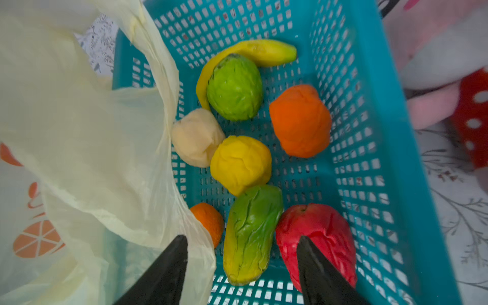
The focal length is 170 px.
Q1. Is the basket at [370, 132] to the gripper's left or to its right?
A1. I'd say right.

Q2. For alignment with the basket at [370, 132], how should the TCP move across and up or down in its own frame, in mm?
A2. Move 88 millimetres right and 45 millimetres up.

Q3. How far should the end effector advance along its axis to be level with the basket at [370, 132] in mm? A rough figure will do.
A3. Something like 45 millimetres.

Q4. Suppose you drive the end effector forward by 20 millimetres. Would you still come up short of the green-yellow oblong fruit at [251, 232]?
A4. Yep

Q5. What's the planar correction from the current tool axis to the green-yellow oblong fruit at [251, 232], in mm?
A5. Shift 9 millimetres right and 42 millimetres down.

